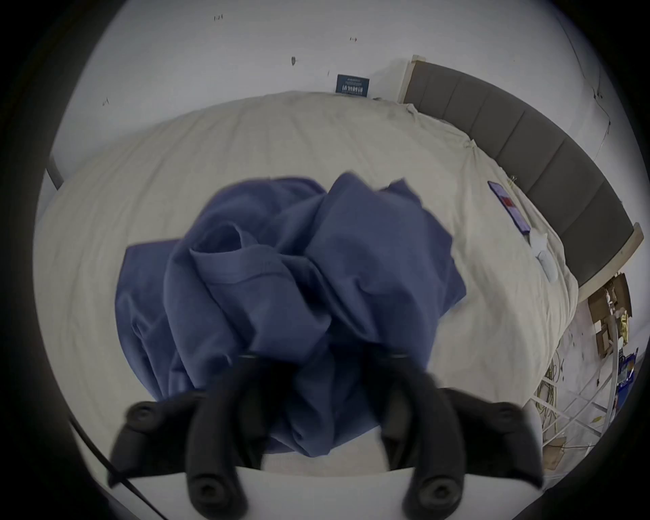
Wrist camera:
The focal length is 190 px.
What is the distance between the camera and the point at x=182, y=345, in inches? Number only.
3.0
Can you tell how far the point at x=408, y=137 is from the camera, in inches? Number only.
15.8
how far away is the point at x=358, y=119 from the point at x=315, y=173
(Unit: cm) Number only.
33.6
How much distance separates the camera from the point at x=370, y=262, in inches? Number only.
3.6
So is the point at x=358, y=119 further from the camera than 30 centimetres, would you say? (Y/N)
Y.
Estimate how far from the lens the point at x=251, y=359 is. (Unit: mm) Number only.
71
